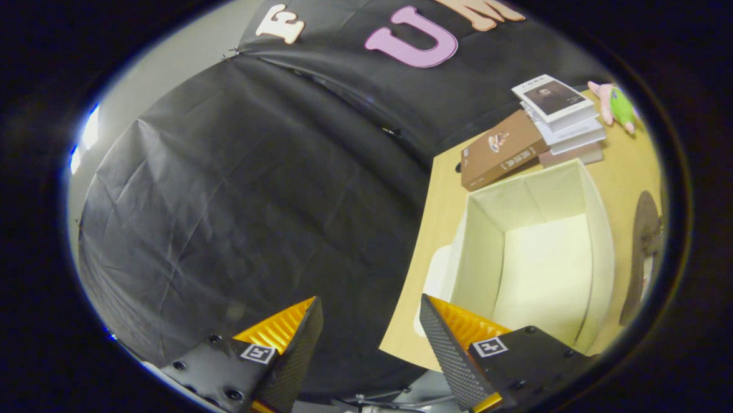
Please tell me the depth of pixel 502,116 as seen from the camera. 634 mm
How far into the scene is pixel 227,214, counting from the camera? 496 mm
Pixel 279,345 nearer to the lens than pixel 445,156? yes
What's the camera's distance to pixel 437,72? 592 mm
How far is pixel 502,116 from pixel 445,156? 340 mm
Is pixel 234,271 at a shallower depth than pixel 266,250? yes
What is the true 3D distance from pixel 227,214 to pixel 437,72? 918 mm
